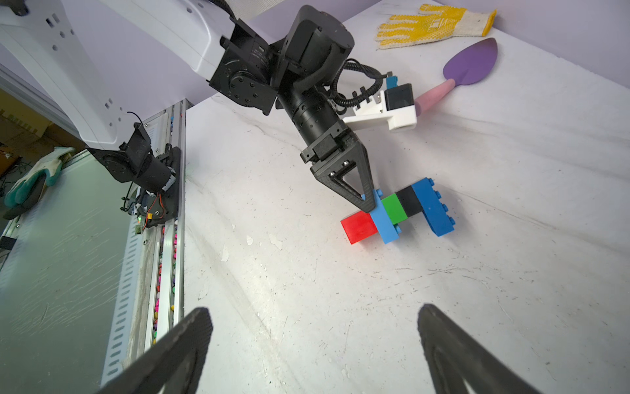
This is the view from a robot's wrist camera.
is the short blue bar seen at (385,222) left of the jaws
Return a boolean.
false

How far must the jaws travel forward to reach the level of the short blue bar seen at (385,222) in centimetres? No need to be exact. Reply in plain English.
About 17 centimetres, forward only.

